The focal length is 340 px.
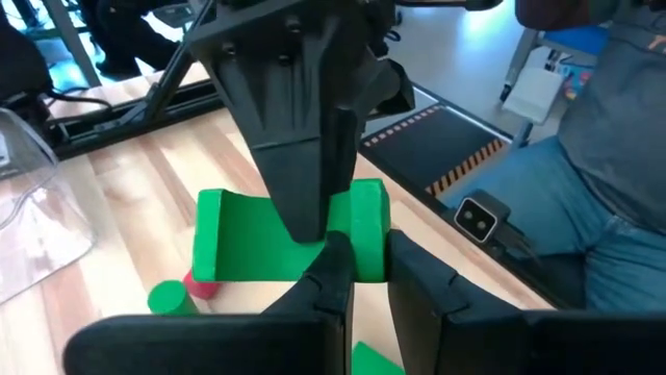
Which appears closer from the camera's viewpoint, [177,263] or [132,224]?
[177,263]

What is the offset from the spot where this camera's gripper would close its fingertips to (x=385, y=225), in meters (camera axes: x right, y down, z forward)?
(0.005, -0.009, -0.007)

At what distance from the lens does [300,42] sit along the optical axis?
0.108m

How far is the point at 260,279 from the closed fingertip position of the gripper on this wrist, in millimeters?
38

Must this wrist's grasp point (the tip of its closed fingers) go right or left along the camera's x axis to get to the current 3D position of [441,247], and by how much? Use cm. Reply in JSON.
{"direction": "right", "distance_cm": 11.1}

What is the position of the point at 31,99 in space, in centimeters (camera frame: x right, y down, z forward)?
(-37.9, -11.4, 41.5)

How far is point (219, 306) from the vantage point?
12.84 inches

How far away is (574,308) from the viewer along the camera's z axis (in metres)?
0.339

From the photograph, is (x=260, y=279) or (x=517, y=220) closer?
(x=260, y=279)

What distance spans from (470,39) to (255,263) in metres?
3.315

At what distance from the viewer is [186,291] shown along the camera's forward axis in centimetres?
27.3

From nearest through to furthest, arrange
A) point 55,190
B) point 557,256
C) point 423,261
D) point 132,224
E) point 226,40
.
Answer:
point 423,261, point 226,40, point 132,224, point 55,190, point 557,256

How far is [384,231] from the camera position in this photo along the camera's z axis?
9.9 cm

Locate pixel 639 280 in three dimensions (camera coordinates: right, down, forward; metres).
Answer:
(0.546, 0.161, 0.601)

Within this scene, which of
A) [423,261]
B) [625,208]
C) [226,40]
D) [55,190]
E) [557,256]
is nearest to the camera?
[423,261]

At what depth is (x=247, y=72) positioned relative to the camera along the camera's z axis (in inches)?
4.69

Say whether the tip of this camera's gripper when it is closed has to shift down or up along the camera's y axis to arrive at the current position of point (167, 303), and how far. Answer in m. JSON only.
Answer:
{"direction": "down", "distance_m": 0.070}

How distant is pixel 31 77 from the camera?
15.37 inches

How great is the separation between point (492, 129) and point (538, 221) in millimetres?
1377

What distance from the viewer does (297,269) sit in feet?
0.383

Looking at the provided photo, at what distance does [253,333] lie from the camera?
0.117ft

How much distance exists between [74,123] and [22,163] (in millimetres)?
84

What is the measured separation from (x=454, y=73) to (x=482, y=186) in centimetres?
190.9

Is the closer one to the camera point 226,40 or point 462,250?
point 226,40

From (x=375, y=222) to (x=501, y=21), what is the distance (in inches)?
153.65

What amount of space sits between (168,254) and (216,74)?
11.89 inches

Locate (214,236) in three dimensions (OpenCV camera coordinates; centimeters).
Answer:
(-3.8, 1.4, 10.6)
